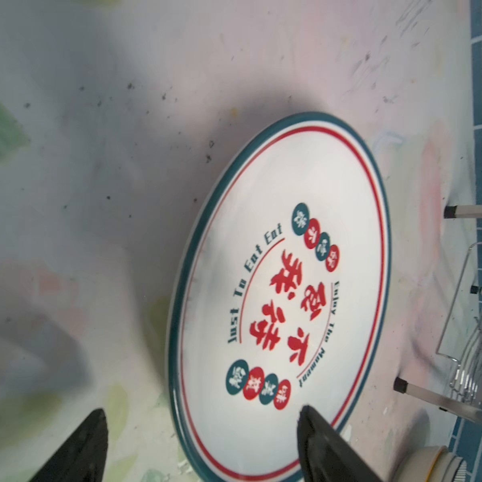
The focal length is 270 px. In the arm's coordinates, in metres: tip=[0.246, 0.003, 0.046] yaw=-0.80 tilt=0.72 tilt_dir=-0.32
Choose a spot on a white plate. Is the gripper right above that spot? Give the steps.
White plate: at (282, 282)
Spot straight below the gripper: (166, 376)
Offset right in the image: about 0.083 m
Offset up in the image: about 0.025 m
Image right, in the arm's axes = (cos(yaw), sin(yaw)) = (cos(-0.80), sin(-0.80)) = (0.697, -0.717)
Image up, in the arm's axes = (-sin(yaw), cos(yaw)) = (0.717, 0.697)
Move = offset right * image right + offset up * image up = 0.083 * (0.697, -0.717) + 0.025 * (0.717, 0.697) = (0.076, -0.042) m
Goal = tip + move = (0.246, 0.003) + (0.076, -0.042) = (0.322, -0.039) m
Distance to move = sqrt(0.076^2 + (-0.042)^2) = 0.087 m
Lined up (within 0.02 m)? 0.087 >= 0.02, so no
